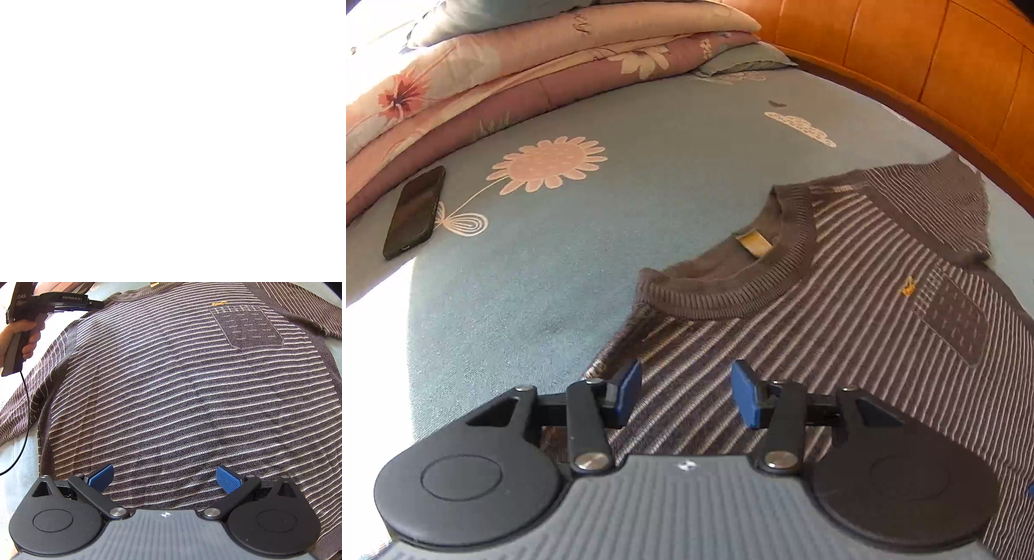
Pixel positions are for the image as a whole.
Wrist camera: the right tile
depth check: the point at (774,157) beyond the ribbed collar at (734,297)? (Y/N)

Y

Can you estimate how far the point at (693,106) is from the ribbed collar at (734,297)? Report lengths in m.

approximately 0.405 m

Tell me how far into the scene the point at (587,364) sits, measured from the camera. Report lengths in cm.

approximately 19.3 cm

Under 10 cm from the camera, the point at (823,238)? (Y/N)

N

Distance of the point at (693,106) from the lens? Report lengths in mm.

approximately 483 mm

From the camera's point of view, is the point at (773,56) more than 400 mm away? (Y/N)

Y

